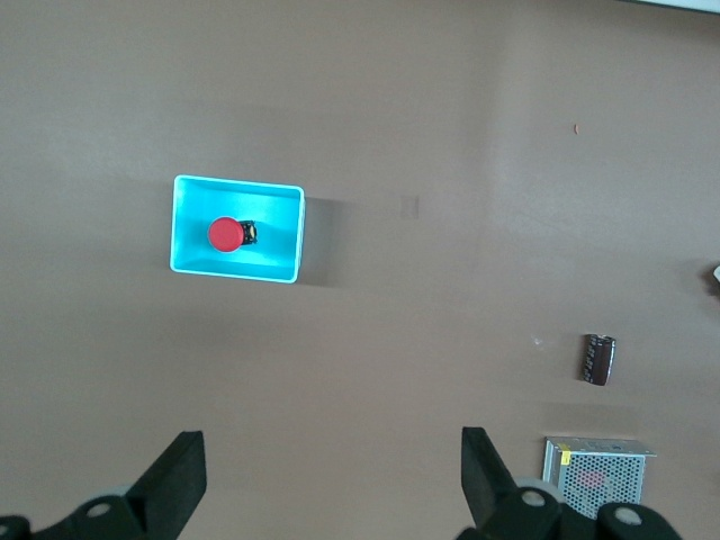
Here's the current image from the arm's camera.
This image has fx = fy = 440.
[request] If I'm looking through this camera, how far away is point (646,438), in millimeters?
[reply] I'd estimate 592 millimeters.
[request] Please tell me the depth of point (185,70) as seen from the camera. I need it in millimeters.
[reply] Its depth is about 535 millimeters.
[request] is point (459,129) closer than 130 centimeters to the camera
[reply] Yes
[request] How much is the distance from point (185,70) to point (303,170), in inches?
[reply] approx 7.5 inches
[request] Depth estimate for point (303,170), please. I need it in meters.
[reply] Point (303,170) sits about 0.550 meters away.
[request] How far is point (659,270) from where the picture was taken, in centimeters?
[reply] About 56.6 centimeters from the camera.
